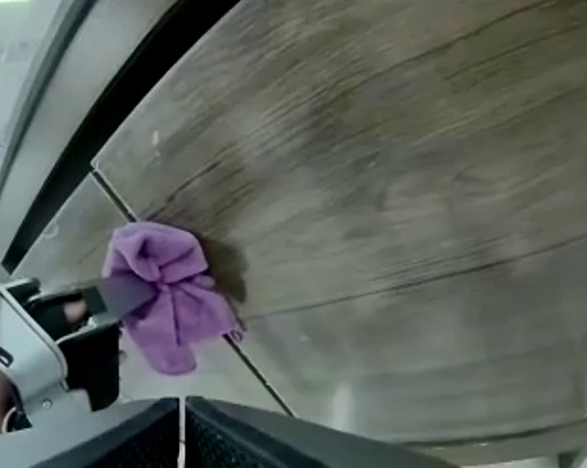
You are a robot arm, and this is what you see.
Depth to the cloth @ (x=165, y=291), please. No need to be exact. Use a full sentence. The camera sees the cloth @ (x=165, y=291) at a depth of 21 cm.
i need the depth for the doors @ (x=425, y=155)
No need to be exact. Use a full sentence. In this image, the depth of the doors @ (x=425, y=155) is roughly 16 cm.
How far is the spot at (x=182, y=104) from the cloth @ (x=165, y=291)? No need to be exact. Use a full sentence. A string stretched from the spot at (x=182, y=104) to the cloth @ (x=165, y=291) would measure 14 cm.
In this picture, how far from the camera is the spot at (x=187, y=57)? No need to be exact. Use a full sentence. The scene depth at the spot at (x=187, y=57) is 15 cm.
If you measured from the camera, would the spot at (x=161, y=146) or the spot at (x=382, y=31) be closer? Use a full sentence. Of the spot at (x=161, y=146) and the spot at (x=382, y=31), the camera is closer to the spot at (x=382, y=31).
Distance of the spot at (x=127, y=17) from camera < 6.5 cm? no
